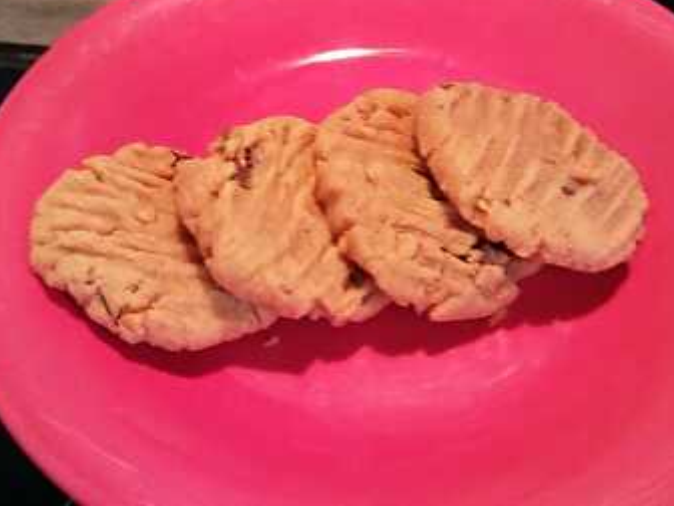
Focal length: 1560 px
[request] Give me the range from the camera to the stacked cookies. (Unit: inches)
[reply] 16.1
[request] Say how far the golden brown cookie at (133,254) is from the stacked cookies at (338,217). (Unit: inches)
[reply] 2.2
[request] Estimate how far from the lens the golden brown cookie at (133,254) is. (Unit: inches)
[reply] 16.4
[request] Which is closest to the camera between pixel (376,201) and pixel (275,39)?
[reply] pixel (376,201)
[request] So how far away from us is pixel (620,330) in this picture, in inches?
[reply] 16.9
[request] From the camera, how far is pixel (610,9), in inches?
[reply] 18.8
[request] Distance, pixel (275,39) to pixel (620,330), in inches?
[reply] 5.6
[request] What's the straight distance from pixel (610,9) over to pixel (376,201), in inches?
[reply] 4.5
